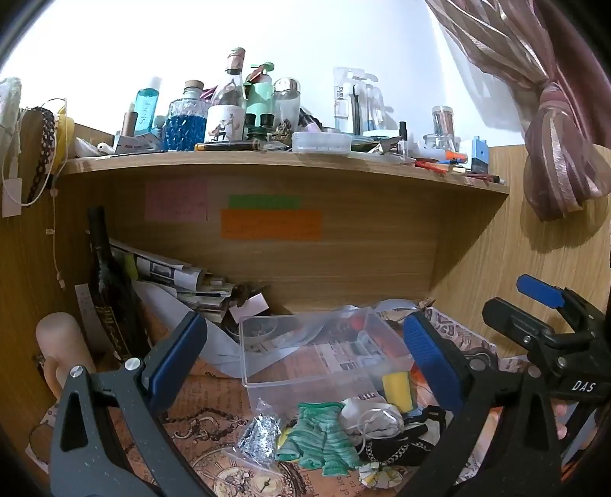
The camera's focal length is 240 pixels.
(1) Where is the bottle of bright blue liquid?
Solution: It is on the wooden shelf, among other bottles.
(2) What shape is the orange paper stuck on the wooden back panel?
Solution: The orange paper is a rectangle.
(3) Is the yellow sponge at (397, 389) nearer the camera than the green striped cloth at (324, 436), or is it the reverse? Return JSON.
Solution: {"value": "green striped cloth"}
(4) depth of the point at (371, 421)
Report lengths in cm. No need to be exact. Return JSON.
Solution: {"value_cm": 20}
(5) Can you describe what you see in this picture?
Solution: Your black and blue gripper is in front of a cluttered desk with a clear plastic bin, a dark bottle, papers and small items, below a wooden shelf lined with bottles, with a tied curtain at the right.
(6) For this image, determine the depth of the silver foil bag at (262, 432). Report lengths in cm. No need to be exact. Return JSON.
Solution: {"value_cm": 20}
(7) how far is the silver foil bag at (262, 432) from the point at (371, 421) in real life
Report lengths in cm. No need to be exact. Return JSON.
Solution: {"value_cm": 12}
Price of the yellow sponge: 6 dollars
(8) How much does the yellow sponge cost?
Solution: The yellow sponge costs 6 dollars.
